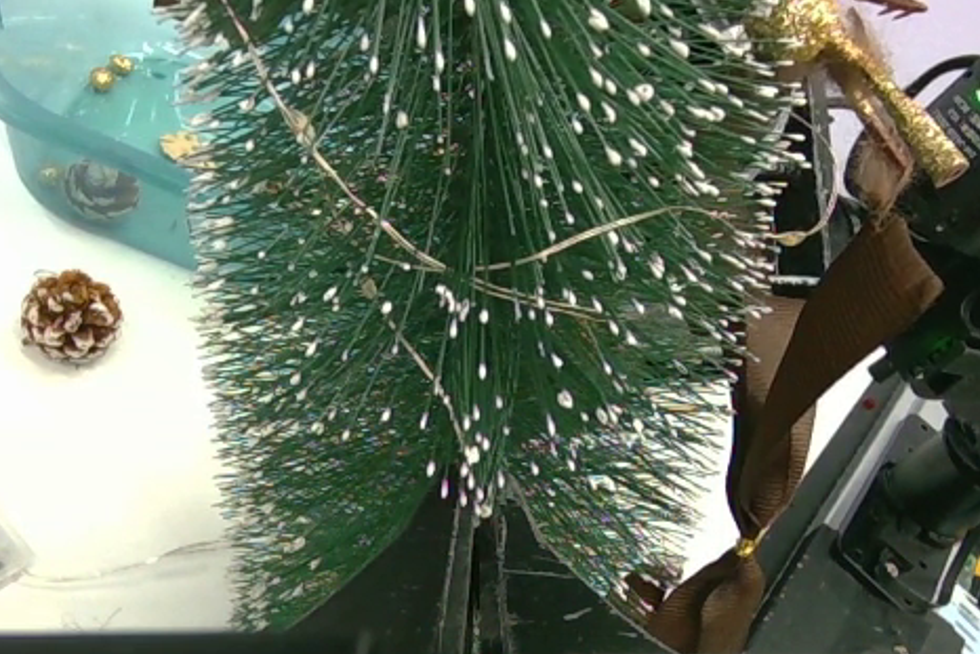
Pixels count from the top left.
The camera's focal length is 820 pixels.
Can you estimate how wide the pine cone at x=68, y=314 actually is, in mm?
Approximately 41 millimetres
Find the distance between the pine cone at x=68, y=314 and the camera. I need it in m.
Approximately 0.376 metres
